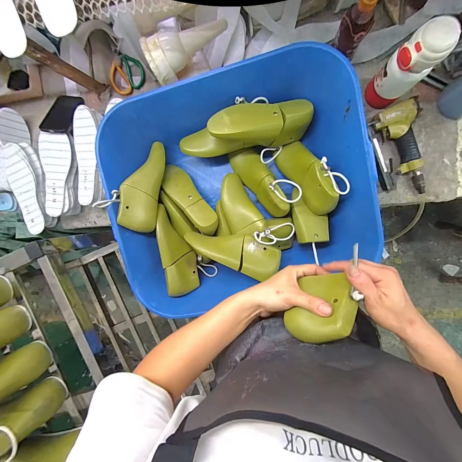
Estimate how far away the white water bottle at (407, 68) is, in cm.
47.0
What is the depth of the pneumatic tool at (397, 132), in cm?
56.0
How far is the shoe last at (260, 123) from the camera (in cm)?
51.5
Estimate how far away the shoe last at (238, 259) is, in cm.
54.4
